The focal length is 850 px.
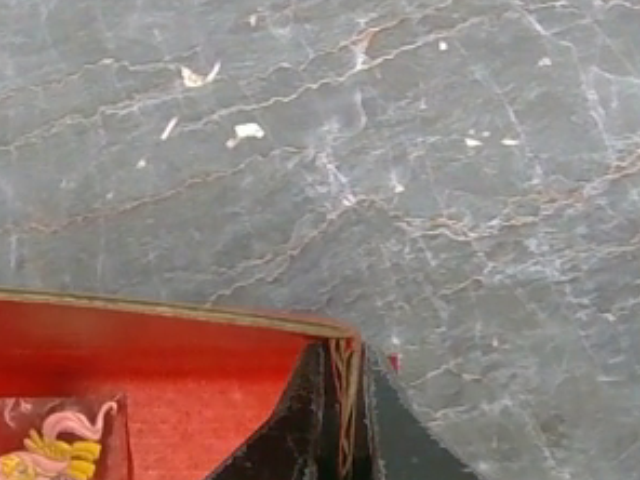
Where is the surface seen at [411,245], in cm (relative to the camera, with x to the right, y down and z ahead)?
(2.5, 0.2, 23.1)

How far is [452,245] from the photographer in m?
0.230

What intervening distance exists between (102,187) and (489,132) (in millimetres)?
111

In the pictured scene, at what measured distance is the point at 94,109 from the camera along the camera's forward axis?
0.253 metres

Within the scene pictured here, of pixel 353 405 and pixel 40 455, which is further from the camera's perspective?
pixel 40 455

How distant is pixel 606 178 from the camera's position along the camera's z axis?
23.4cm

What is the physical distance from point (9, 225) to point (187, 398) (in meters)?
0.077

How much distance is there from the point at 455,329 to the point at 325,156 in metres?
0.062

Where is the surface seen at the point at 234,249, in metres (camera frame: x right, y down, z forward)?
(-0.023, 0.003, 0.234)

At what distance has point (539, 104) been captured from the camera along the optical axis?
243 mm

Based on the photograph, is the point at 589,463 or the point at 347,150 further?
the point at 347,150

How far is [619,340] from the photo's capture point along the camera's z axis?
217 millimetres

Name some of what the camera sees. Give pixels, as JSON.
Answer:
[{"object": "small clear packet", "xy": [48, 457]}]

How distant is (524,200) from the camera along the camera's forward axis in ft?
0.764

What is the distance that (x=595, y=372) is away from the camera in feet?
0.703

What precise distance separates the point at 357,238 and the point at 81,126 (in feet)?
0.291

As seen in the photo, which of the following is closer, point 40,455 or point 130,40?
point 40,455

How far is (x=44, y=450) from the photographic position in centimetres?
20.6
